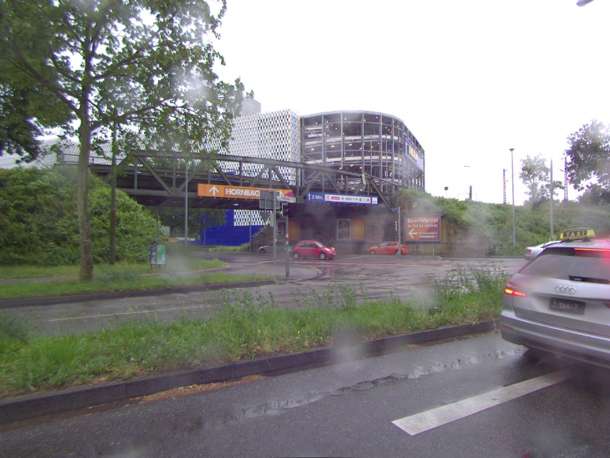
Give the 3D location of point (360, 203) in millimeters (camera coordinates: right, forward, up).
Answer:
(6166, 41207, 2678)

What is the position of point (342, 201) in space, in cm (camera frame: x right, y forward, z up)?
(397, 3971, 276)

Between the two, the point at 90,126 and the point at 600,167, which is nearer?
the point at 90,126

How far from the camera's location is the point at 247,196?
34693 millimetres

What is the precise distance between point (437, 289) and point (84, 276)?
10506mm

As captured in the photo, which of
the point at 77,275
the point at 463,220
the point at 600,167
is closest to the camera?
the point at 77,275

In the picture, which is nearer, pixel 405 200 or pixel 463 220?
pixel 463 220

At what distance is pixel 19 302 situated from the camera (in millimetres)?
9485

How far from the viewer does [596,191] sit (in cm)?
5573

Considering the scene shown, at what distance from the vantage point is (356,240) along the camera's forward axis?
4356 cm

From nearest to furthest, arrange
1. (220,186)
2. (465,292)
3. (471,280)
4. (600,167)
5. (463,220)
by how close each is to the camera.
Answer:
(465,292) < (471,280) < (220,186) < (463,220) < (600,167)

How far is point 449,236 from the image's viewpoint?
3899 cm

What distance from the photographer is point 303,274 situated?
16.4 metres

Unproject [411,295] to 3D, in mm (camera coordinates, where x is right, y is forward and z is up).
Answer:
(1862, 6460, -1104)

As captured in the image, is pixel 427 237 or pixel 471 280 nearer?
pixel 471 280

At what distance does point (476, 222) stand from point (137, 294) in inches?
1421

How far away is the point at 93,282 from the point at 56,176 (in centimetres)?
1871

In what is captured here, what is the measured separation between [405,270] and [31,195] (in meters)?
23.2

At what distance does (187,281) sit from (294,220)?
115 ft

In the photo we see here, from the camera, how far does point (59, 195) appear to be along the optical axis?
24825mm

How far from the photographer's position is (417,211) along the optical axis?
40.3 meters

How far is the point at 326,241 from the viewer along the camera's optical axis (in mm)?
45338

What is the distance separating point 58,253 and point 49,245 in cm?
56
